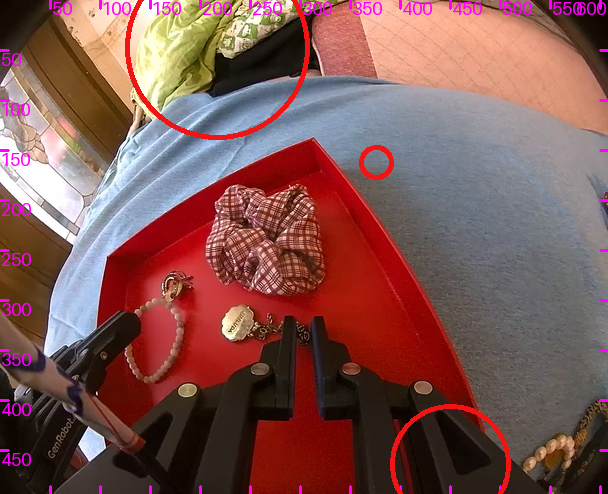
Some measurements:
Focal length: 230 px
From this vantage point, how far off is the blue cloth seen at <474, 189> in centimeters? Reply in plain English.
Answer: Its depth is about 14 cm.
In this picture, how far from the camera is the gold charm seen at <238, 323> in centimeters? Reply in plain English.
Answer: 14 cm.
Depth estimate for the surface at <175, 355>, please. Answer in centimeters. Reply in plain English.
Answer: Roughly 15 cm from the viewpoint.
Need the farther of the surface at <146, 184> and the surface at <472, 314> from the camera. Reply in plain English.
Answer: The surface at <146, 184>, I'd say.
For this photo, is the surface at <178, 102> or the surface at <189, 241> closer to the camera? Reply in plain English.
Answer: Pretty sure it's the surface at <189, 241>.
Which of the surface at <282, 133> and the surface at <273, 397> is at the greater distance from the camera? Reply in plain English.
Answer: My answer is the surface at <282, 133>.
